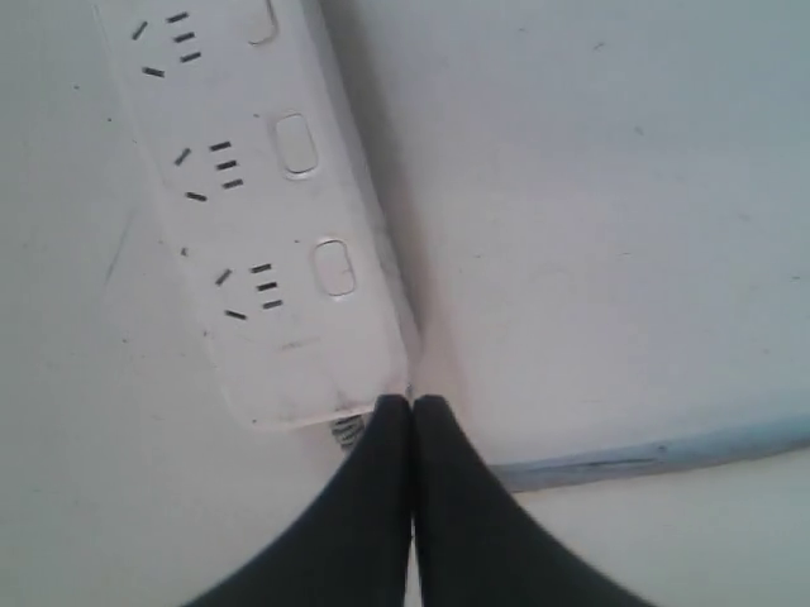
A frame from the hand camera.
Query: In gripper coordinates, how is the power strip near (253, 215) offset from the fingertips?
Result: Measured from the fingertips in the gripper frame, the power strip near (253, 215) lies 52 millimetres left, 17 millimetres up and 104 millimetres forward.
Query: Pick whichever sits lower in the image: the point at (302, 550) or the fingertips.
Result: The point at (302, 550) is lower in the image.
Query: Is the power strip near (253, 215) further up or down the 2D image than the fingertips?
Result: The power strip near (253, 215) is further up in the 2D image.
